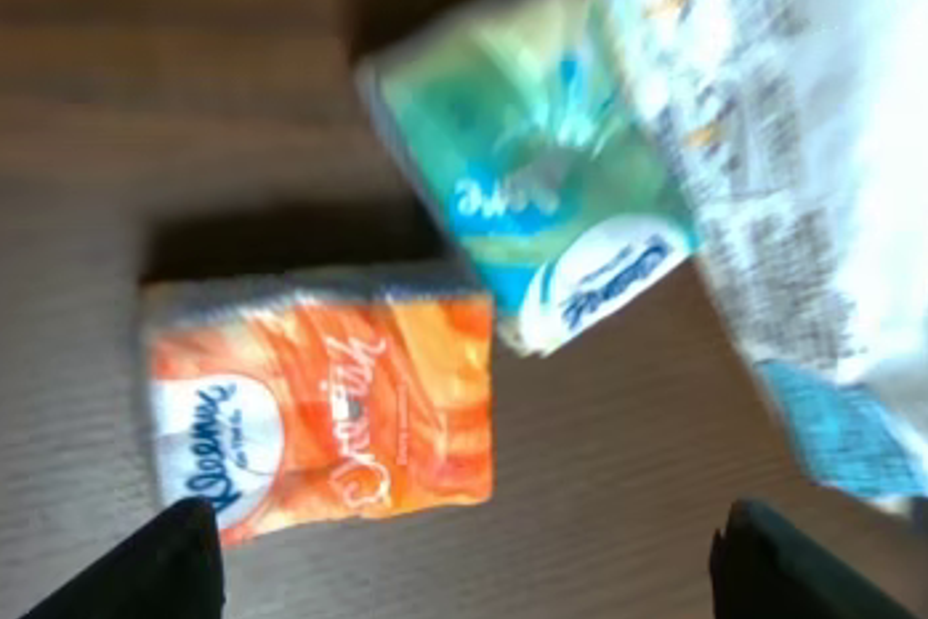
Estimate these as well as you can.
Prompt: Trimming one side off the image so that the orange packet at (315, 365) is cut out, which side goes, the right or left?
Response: Left.

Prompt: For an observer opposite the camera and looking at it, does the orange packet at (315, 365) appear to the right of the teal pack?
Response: Yes.

